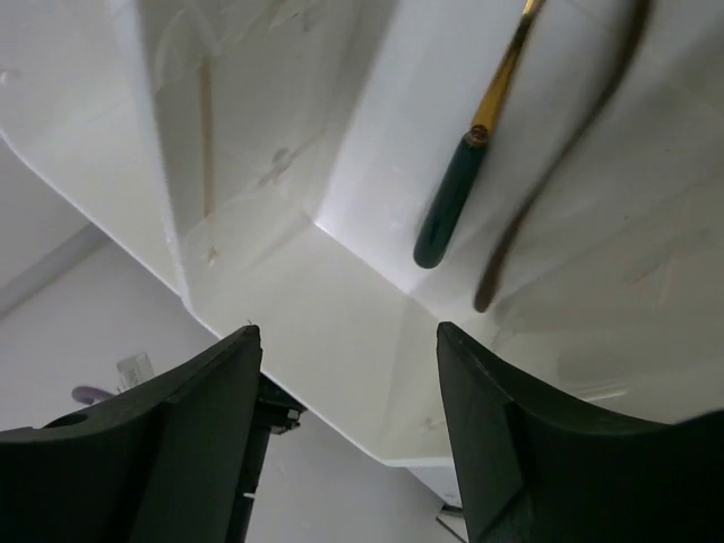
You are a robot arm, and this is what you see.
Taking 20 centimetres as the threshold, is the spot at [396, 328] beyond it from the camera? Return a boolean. true
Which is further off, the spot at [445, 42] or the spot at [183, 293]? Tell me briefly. The spot at [183, 293] is more distant.
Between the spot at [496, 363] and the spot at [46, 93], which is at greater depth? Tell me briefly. I think the spot at [46, 93].
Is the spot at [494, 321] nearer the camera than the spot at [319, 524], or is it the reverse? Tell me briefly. It's the spot at [494, 321].
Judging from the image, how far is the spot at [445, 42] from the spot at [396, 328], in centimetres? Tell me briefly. I'd say 16.5 centimetres.
